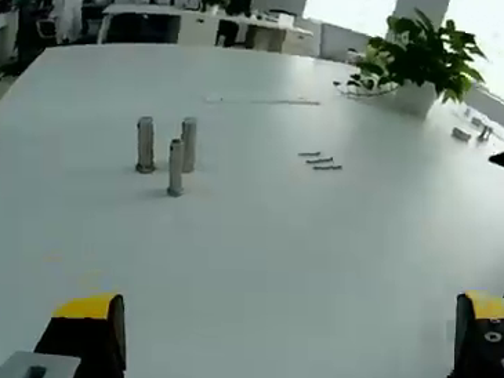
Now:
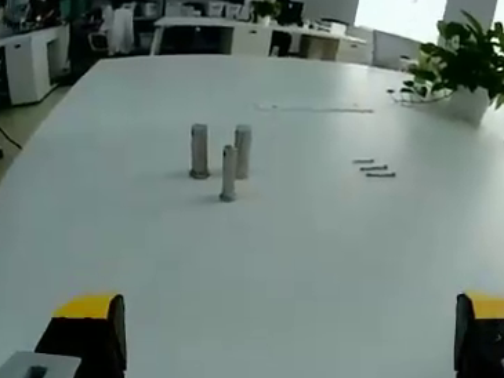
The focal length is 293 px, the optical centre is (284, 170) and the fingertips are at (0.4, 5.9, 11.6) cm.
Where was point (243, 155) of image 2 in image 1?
[190, 148]
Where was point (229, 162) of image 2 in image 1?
[177, 156]
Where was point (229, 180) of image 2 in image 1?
[177, 174]
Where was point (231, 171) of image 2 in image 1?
[179, 166]
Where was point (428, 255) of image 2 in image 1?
[379, 249]
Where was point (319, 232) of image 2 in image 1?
[268, 226]
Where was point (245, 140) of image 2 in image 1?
[191, 132]
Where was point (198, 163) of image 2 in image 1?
[144, 157]
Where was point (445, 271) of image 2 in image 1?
[396, 264]
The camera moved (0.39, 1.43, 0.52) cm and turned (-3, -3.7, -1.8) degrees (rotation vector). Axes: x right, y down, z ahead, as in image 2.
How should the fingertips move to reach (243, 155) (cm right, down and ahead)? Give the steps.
Same point in image 1: (190, 148)
Lens distortion: too large to triangulate
Depth ≈ 34.8 cm
Right of the camera = (x - centre x) · depth / focal length = (243 - 284) · 34.8 / 293 = -4.9 cm
Down from the camera = (y - centre y) · depth / focal length = (155 - 170) · 34.8 / 293 = -1.8 cm
From the fingertips = (right, down, depth) - fingertips = (-4.9, -1.8, 34.8) - (0.4, 5.9, 11.6) = (-5.3, -7.7, 23.2) cm
If I closed now, would that point be between the fingertips? no
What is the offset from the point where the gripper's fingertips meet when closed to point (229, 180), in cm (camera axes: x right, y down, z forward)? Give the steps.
Same point in image 1: (177, 174)
Lens distortion: too large to triangulate
Depth ≈ 31.0 cm
Right of the camera = (x - centre x) · depth / focal length = (229 - 284) · 31.0 / 293 = -5.8 cm
Down from the camera = (y - centre y) · depth / focal length = (180 - 170) · 31.0 / 293 = 1.1 cm
From the fingertips = (right, down, depth) - fingertips = (-5.8, 1.1, 31.0) - (0.4, 5.9, 11.6) = (-6.2, -4.8, 19.4) cm
If I closed now, would that point be between the fingertips? no
